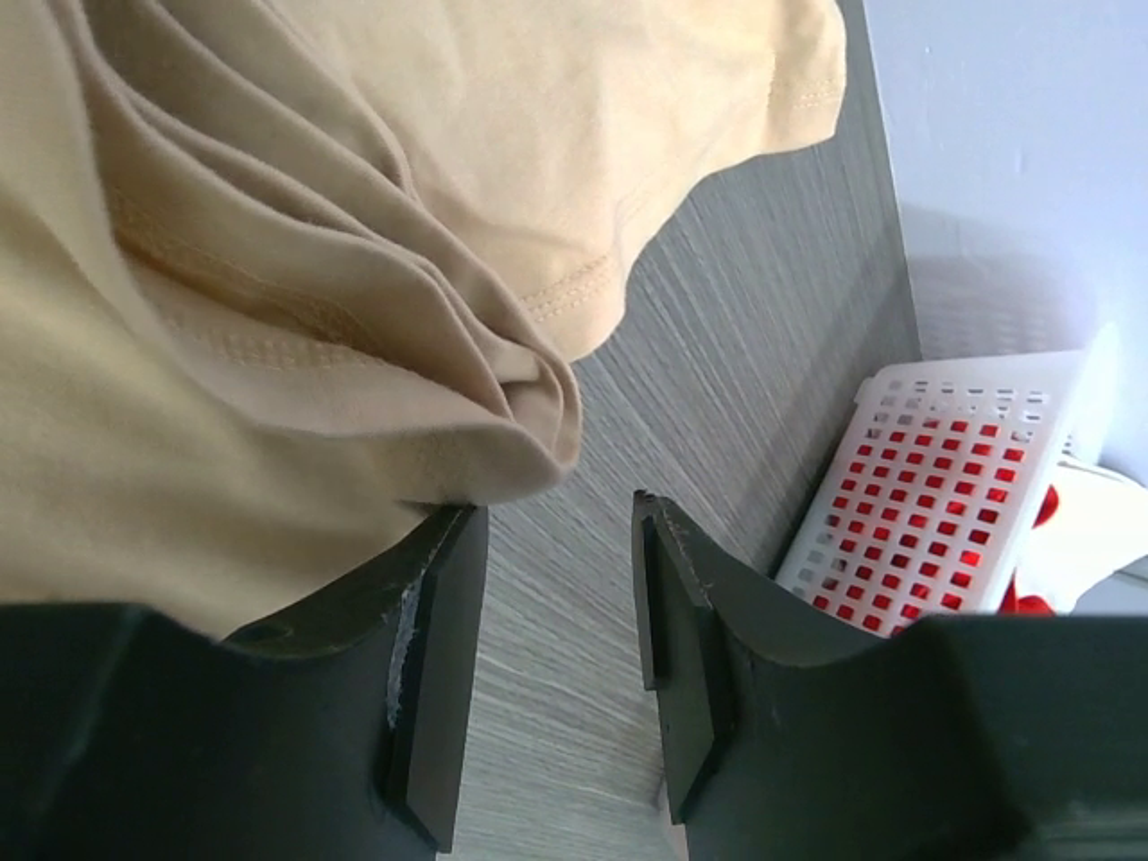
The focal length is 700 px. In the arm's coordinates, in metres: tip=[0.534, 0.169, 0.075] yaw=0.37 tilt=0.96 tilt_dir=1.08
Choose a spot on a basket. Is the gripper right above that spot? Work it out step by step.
Basket: at (926, 503)
Spot straight below the gripper: (414, 454)
Error right in the picture ~ 0.237 m
Error up in the picture ~ -0.069 m
Picture right, in the arm's axes = (cos(yaw), sin(yaw)) = (cos(0.37), sin(0.37)) = (0.932, 0.362)
Picture up, in the arm's axes = (-sin(yaw), cos(yaw)) = (-0.362, 0.932)
Move = error right * picture right + error up * picture up = 0.237 * (0.932, 0.362) + (-0.069) * (-0.362, 0.932) = (0.246, 0.021) m
Target = tip + move = (0.534, 0.169) + (0.246, 0.021) = (0.780, 0.190) m
Distance to move = sqrt(0.246**2 + 0.021**2) = 0.247 m
Lined up (within 0.02 m)? 0.247 >= 0.02, so no
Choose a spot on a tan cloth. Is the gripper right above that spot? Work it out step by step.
Tan cloth: at (316, 241)
Spot straight below the gripper: (414, 454)
Error right in the picture ~ -0.039 m
Error up in the picture ~ 0.057 m
Picture right, in the arm's axes = (cos(yaw), sin(yaw)) = (cos(0.37), sin(0.37)) = (0.932, 0.362)
Picture up, in the arm's axes = (-sin(yaw), cos(yaw)) = (-0.362, 0.932)
Move = error right * picture right + error up * picture up = -0.039 * (0.932, 0.362) + 0.057 * (-0.362, 0.932) = (-0.057, 0.039) m
Target = tip + move = (0.534, 0.169) + (-0.057, 0.039) = (0.477, 0.208) m
Distance to move = sqrt((-0.057)**2 + 0.039**2) = 0.069 m
Lined up (within 0.02 m)? 0.069 >= 0.02, so no
